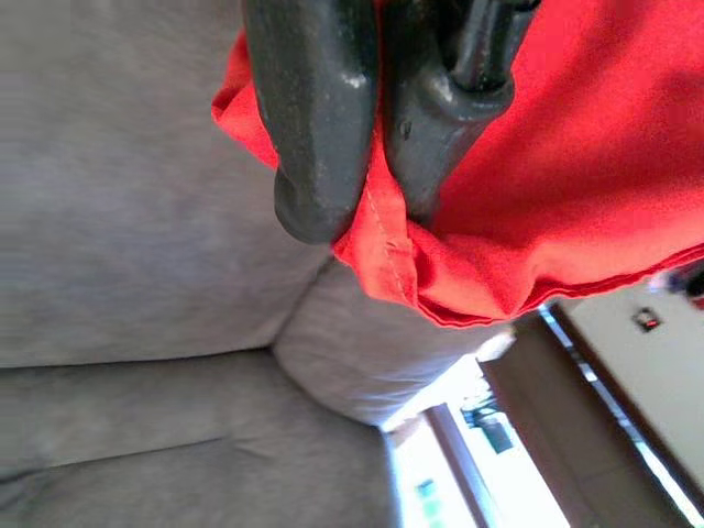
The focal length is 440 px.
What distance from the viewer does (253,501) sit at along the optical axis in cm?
61.1

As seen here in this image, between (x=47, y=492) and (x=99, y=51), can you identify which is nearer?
(x=99, y=51)

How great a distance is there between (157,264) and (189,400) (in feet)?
0.827

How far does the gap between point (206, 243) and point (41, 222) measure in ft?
0.479

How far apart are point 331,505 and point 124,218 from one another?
20.53 inches

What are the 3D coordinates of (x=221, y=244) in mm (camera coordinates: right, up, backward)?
(-145, 20, -471)

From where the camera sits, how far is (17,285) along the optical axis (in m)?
0.424

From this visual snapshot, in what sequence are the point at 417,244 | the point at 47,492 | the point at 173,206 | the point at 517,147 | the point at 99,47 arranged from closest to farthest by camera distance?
the point at 417,244, the point at 517,147, the point at 99,47, the point at 173,206, the point at 47,492

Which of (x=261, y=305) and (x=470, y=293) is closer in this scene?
(x=470, y=293)

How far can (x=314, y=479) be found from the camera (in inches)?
25.93

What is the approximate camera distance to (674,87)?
109mm

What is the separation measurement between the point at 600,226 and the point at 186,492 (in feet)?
2.103

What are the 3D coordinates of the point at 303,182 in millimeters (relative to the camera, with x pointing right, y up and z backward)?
(-8, 12, -65)

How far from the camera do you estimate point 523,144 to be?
11.1cm

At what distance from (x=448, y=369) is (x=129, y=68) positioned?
58.0cm

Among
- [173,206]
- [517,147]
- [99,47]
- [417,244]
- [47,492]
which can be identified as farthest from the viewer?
[47,492]

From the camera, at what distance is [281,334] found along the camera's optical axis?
2.282ft

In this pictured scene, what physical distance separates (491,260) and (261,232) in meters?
0.416

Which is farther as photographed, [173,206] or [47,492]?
[47,492]

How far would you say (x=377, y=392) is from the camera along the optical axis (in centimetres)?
69.4

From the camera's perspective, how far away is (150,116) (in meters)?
0.348

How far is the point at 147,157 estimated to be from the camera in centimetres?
36.9

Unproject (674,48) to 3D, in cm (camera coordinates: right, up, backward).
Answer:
(8.2, 5.5, -10.9)
